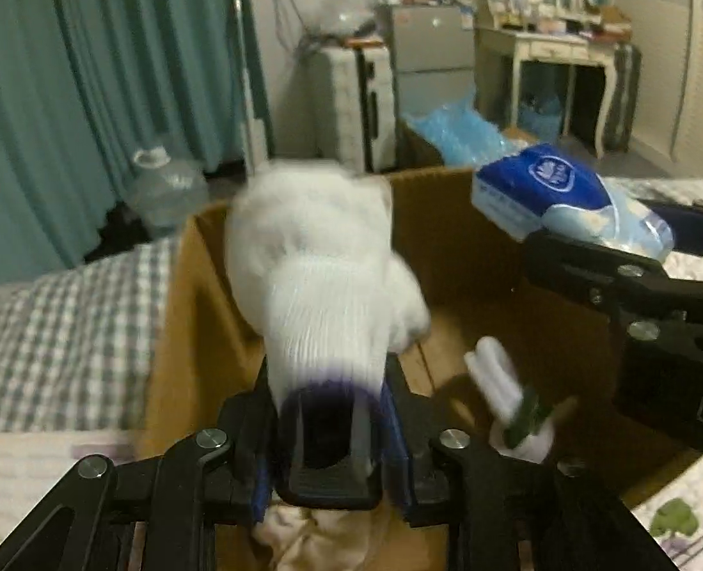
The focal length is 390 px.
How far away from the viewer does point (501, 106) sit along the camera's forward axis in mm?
1764

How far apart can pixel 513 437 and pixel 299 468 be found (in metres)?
0.14

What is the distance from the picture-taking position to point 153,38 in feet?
4.61

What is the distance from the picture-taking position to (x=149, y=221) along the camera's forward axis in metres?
1.28

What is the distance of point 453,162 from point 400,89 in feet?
1.47

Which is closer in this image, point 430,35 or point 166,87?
point 430,35

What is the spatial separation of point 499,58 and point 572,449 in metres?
1.96

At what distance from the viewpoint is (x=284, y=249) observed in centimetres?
12.1

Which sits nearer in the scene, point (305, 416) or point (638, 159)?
point (305, 416)

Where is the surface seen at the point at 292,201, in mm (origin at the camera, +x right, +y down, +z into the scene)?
(-20, -28, 129)

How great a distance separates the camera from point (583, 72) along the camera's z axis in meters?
1.79

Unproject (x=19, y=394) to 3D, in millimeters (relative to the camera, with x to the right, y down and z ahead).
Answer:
(-253, 89, 216)

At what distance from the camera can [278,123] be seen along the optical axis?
1.84 m

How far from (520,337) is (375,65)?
4.752 ft

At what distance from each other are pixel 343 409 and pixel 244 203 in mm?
83

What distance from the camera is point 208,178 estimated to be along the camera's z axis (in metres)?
1.93

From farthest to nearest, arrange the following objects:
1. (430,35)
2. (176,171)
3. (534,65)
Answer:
(534,65) → (430,35) → (176,171)

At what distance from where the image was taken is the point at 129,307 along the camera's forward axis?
11.32 inches

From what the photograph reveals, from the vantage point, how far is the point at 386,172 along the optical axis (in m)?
1.73

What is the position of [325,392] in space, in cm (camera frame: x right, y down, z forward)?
(-0.5, 2.4, 8.6)

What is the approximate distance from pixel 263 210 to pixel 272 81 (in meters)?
1.87

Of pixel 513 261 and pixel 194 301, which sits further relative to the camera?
pixel 513 261

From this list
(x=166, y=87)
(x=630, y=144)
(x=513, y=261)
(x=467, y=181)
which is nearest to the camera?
(x=467, y=181)
